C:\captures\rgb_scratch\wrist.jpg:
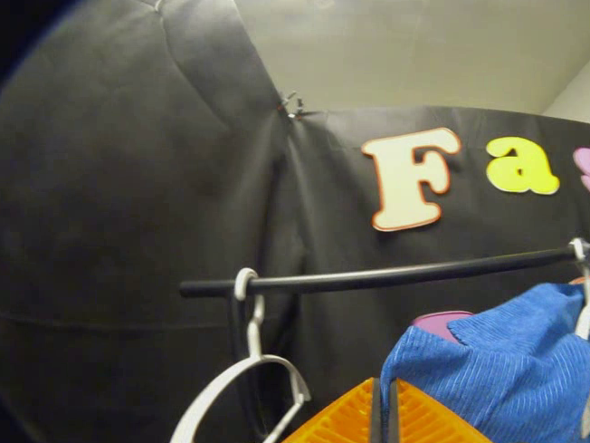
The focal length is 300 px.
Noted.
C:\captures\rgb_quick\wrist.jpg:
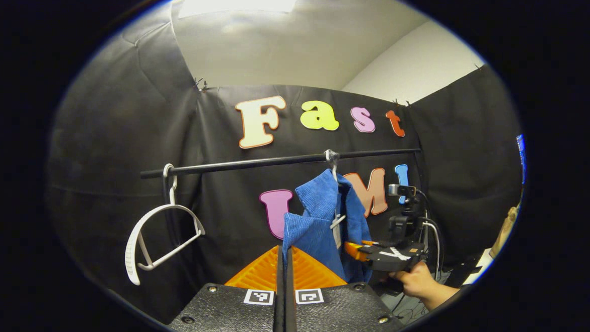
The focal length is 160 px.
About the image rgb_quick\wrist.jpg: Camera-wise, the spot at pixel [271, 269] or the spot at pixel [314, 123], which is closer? Of the spot at pixel [271, 269] and the spot at pixel [314, 123], the one in front from the camera's view is the spot at pixel [271, 269].
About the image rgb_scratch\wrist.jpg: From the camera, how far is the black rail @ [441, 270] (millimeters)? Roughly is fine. The distance from the camera to the black rail @ [441, 270] is 215mm.
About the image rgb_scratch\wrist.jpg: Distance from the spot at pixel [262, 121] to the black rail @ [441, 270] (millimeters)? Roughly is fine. From the black rail @ [441, 270] to the spot at pixel [262, 121] it is 593mm.
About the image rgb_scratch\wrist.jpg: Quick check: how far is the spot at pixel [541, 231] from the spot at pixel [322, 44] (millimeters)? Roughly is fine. The direct distance between the spot at pixel [541, 231] and the spot at pixel [322, 44] works out to 1687mm.
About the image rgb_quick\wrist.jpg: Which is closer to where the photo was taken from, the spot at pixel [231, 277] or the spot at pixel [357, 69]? Looking at the spot at pixel [231, 277] and the spot at pixel [357, 69], what sits nearer the lens is the spot at pixel [231, 277].
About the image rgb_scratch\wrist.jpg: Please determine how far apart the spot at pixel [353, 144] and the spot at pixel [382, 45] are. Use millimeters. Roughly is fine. Measured point to point, the spot at pixel [353, 144] and the spot at pixel [382, 45] are 1210mm apart.
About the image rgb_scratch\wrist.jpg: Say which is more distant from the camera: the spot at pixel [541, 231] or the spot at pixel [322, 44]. Of the spot at pixel [541, 231] and the spot at pixel [322, 44], the one farther from the camera is the spot at pixel [322, 44].
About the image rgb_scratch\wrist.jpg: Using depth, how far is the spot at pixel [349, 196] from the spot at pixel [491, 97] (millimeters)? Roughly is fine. The distance separating the spot at pixel [349, 196] and the spot at pixel [491, 97] is roughly 1793mm.
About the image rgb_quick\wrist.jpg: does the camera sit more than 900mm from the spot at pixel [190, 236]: No.
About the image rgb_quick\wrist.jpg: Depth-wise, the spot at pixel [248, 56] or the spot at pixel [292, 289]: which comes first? Looking at the spot at pixel [248, 56] and the spot at pixel [292, 289], what sits nearer the lens is the spot at pixel [292, 289].
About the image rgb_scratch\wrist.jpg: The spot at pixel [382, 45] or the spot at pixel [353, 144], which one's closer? Of the spot at pixel [353, 144] and the spot at pixel [382, 45], nearest the camera position is the spot at pixel [353, 144].
